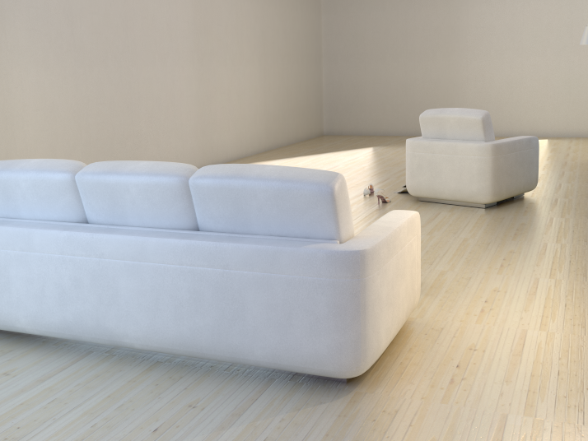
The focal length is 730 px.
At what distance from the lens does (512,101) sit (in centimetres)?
1230

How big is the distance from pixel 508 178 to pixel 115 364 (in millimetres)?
4252

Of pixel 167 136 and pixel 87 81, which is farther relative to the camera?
pixel 167 136

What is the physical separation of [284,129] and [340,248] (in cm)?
925

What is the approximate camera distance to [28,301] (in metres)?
3.34

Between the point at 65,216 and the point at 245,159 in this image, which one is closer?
the point at 65,216

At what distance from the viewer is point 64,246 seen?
3200 millimetres

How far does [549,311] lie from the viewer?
12.2 feet

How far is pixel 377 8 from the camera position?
12.8 m

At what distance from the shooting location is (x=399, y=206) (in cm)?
657

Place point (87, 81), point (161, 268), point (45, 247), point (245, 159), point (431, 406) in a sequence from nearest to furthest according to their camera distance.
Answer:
point (431, 406) < point (161, 268) < point (45, 247) < point (87, 81) < point (245, 159)

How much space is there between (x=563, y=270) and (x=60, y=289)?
9.56 feet

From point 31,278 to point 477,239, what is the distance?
319 centimetres

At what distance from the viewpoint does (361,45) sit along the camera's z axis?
13054 mm

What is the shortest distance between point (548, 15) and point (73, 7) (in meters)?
8.09

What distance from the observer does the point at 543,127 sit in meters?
12.2

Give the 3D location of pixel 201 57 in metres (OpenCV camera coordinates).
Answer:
(-1.18, -2.08, 9.17)

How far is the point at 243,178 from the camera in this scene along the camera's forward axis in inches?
114

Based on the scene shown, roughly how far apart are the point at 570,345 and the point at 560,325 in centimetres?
26

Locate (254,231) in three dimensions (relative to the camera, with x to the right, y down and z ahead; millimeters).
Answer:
(-160, 45, 2983)

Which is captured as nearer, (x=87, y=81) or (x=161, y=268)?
(x=161, y=268)

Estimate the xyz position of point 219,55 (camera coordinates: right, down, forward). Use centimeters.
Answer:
(-99, -220, 962)

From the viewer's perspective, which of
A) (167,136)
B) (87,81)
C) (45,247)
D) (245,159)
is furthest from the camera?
(245,159)
